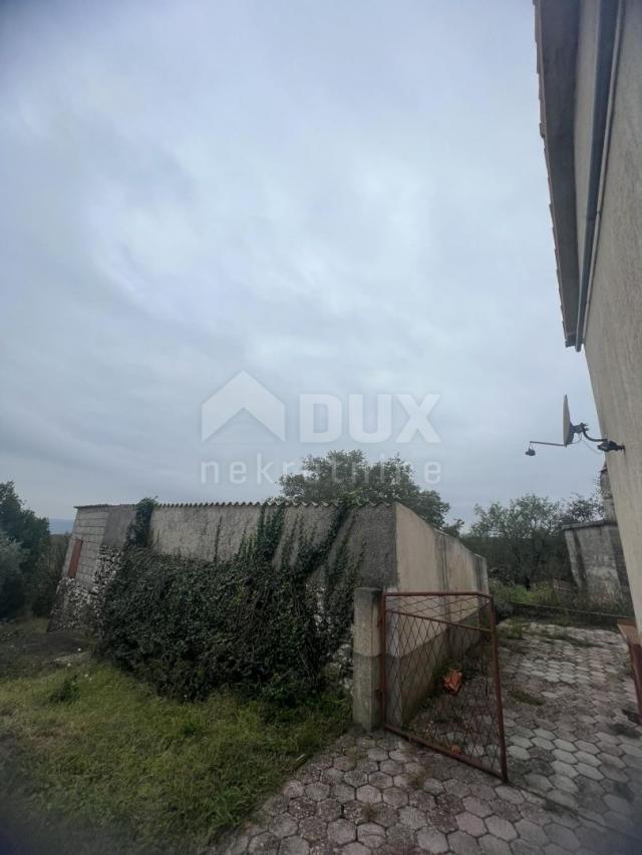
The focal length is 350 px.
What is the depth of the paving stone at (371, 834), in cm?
249.2
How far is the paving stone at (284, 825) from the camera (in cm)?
254.1
